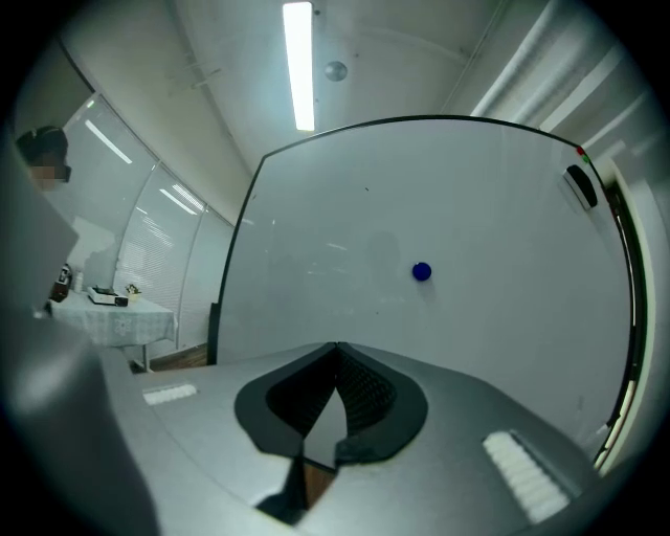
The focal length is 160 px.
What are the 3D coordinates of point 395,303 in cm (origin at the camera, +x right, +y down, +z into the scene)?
(9.5, 6.1, 24.8)

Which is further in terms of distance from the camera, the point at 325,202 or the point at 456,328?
the point at 325,202

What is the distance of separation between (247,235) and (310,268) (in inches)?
10.17

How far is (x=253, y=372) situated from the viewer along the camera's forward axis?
6.3cm

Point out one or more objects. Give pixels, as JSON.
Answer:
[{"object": "plain white ceiling", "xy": [230, 74]}, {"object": "bench", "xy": [114, 313]}, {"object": "long strip light", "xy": [297, 63]}]

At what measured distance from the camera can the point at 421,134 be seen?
30.0 centimetres

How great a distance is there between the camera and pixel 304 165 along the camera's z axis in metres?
0.415

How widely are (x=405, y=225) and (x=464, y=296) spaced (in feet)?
0.514

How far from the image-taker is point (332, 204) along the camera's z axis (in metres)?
0.341

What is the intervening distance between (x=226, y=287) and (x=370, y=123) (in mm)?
650

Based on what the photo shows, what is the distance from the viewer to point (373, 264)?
27.7 centimetres

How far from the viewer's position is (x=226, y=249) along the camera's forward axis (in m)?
2.826

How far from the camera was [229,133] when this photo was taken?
6.609ft

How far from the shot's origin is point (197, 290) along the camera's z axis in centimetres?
212.7

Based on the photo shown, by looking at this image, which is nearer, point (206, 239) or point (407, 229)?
point (407, 229)

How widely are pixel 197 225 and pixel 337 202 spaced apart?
2.858 m

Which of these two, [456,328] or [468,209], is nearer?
[456,328]

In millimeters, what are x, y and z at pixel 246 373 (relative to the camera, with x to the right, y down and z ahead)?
(-43, 51, 61)
